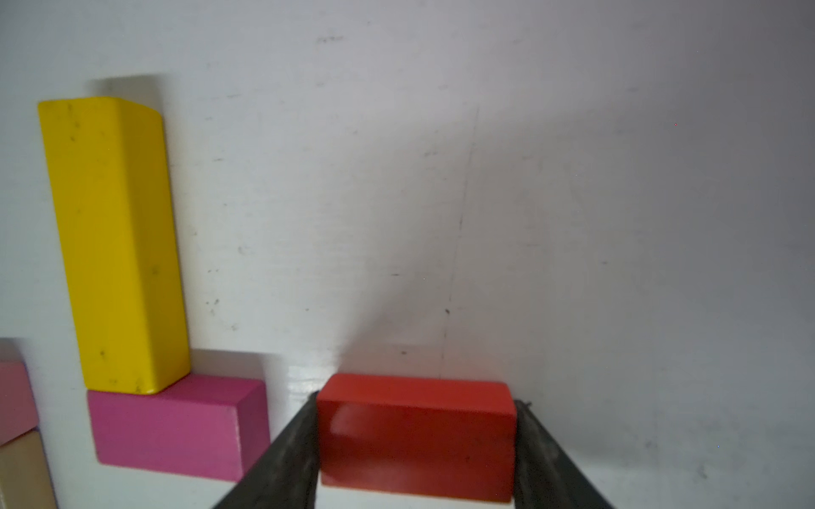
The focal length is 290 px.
**Question:** length the magenta block at x=191, y=430 please
**Answer:** 6.4 cm.

**Question:** Can you measure the red block at x=411, y=435 to the yellow bar at x=103, y=135?
**Answer:** 12.6 cm.

